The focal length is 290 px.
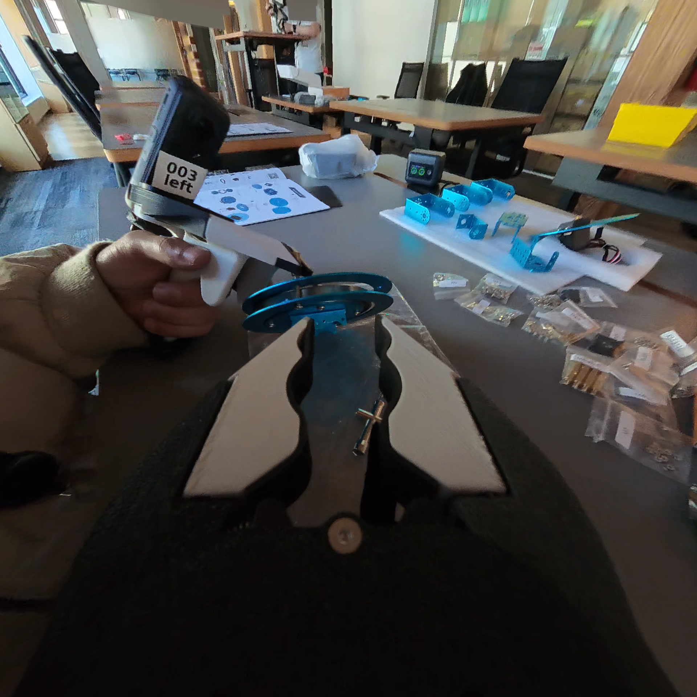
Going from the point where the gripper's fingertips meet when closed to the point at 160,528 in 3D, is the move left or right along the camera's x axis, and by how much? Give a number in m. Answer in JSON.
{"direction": "left", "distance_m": 0.035}

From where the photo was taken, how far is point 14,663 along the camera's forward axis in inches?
4.82

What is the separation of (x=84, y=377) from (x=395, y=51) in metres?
6.632

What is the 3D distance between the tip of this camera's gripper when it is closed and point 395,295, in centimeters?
20.4

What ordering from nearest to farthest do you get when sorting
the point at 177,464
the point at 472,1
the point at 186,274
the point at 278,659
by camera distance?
the point at 278,659 → the point at 177,464 → the point at 186,274 → the point at 472,1

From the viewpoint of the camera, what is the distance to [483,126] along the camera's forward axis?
4.838ft

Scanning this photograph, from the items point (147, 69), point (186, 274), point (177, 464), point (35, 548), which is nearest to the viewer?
point (177, 464)

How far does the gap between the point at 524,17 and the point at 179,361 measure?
523.7cm

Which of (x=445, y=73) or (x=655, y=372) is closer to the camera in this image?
(x=655, y=372)

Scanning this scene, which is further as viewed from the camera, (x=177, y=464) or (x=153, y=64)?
(x=153, y=64)

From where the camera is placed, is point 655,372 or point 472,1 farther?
point 472,1

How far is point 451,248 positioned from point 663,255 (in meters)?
0.309

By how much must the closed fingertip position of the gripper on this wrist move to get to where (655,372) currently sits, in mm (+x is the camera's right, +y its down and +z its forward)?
(268, 36, 102)

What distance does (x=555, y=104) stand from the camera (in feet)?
10.777

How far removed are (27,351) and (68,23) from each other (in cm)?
738.1

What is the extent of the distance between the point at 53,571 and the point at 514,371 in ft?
1.087

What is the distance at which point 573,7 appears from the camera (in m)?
2.934

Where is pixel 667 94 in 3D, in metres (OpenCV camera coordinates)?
(1.772, -1.411, 1.625)

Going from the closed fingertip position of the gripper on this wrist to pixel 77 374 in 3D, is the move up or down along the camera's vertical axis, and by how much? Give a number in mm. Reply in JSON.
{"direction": "down", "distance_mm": 36}

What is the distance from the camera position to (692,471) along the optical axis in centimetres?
19.6

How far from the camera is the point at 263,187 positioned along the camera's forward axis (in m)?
0.612

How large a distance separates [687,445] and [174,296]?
39.1 cm

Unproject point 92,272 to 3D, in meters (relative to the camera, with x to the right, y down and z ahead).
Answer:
(-0.188, -0.056, 0.215)

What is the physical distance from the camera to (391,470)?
2.83 inches

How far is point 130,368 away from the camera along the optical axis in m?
0.254

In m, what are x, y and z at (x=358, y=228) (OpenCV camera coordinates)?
(0.016, -0.198, 0.484)

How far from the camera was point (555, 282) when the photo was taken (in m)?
0.361
